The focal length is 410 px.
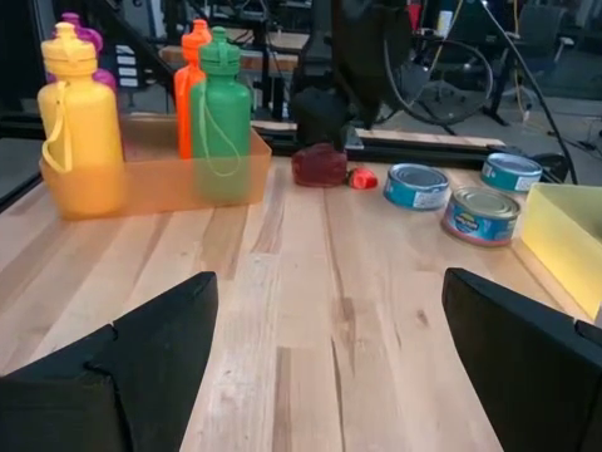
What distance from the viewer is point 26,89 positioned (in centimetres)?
314.7

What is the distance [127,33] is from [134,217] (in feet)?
1.060

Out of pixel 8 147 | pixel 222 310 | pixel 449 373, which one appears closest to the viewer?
pixel 449 373

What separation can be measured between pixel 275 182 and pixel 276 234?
0.455 ft

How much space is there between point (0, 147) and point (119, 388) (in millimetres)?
3514

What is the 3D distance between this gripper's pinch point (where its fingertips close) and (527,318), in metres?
0.046

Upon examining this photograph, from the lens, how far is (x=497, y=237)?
465mm

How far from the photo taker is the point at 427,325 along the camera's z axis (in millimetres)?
355

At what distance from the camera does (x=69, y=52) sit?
39.2 cm

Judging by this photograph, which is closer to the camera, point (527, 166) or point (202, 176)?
point (202, 176)

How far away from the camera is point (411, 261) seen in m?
0.438

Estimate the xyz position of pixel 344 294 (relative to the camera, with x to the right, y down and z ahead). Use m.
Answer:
(0.041, 0.064, 0.384)

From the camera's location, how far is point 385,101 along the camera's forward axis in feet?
1.472

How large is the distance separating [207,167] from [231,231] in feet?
0.260

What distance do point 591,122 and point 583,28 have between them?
1.087m

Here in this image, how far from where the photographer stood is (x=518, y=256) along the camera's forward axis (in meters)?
0.461

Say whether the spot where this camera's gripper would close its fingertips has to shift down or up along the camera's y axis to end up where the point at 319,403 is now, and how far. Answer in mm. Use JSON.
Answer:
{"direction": "down", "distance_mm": 104}

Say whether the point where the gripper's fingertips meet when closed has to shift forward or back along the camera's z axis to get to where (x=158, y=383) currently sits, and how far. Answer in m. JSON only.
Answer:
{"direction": "back", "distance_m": 0.036}

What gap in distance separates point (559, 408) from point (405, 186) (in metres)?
0.488

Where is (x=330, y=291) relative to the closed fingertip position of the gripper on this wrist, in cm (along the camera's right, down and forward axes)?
(1.7, 4.4, 27.5)

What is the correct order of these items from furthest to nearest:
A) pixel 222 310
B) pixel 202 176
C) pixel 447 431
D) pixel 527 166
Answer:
pixel 527 166, pixel 202 176, pixel 222 310, pixel 447 431

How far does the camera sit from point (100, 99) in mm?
426

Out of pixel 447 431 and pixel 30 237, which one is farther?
pixel 30 237

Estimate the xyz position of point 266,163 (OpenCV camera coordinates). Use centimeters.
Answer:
(-4.2, -7.7, 50.6)

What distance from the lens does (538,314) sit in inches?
3.02

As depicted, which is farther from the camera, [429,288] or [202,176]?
[202,176]

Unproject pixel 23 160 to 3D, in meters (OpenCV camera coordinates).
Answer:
(-1.843, -0.437, 2.681)
